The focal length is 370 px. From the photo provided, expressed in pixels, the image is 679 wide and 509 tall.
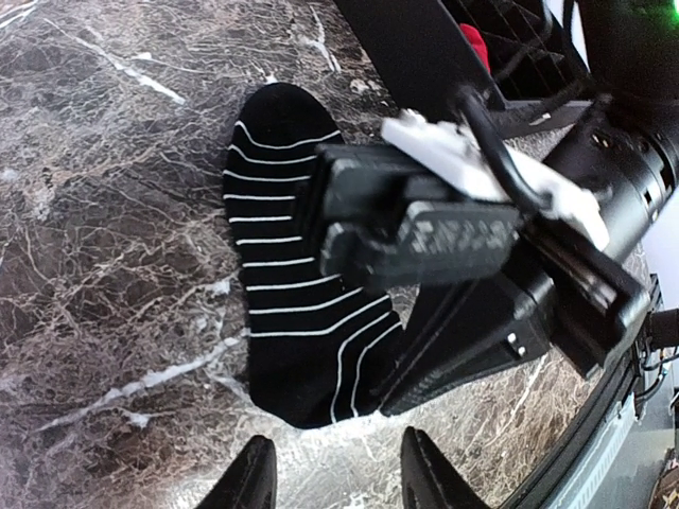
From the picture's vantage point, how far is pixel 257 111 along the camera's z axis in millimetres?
190

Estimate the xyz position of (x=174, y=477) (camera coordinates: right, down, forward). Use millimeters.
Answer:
(-69, 98, 130)

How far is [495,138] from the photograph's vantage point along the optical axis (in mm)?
66

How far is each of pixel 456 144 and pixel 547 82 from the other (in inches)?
16.11

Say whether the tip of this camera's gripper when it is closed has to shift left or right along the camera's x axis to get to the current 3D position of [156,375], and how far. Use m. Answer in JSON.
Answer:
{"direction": "left", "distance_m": 0.077}

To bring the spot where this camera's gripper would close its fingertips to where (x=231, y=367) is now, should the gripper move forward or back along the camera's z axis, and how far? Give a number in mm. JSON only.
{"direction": "forward", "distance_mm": 66}

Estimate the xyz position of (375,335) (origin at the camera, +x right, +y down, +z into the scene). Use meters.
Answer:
(0.024, 0.043, 0.191)

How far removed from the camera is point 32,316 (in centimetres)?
11.8

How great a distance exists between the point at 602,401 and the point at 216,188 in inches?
17.60

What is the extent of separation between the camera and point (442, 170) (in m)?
0.07

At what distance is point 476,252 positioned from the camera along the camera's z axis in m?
0.08

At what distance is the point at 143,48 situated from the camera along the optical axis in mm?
168

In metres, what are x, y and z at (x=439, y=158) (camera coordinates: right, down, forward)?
(0.022, -0.020, 0.070)

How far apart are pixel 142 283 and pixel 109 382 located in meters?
0.05

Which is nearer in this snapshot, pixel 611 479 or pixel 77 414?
pixel 77 414

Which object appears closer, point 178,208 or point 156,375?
point 156,375

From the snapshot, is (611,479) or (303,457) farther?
(611,479)

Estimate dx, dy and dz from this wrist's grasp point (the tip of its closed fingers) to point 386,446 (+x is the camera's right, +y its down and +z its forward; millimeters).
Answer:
(29, 54, 92)

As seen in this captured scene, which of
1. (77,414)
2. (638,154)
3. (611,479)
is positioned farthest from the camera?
(611,479)

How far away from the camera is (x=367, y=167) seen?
6.6cm

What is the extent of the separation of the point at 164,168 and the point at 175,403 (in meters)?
0.11

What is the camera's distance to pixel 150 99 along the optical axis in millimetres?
165

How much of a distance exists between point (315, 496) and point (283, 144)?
0.19m

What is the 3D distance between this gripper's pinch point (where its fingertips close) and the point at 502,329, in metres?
0.06

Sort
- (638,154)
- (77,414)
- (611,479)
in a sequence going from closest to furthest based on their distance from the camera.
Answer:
1. (638,154)
2. (77,414)
3. (611,479)

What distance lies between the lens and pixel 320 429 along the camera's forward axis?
0.17 m

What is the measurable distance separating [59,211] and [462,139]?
0.16m
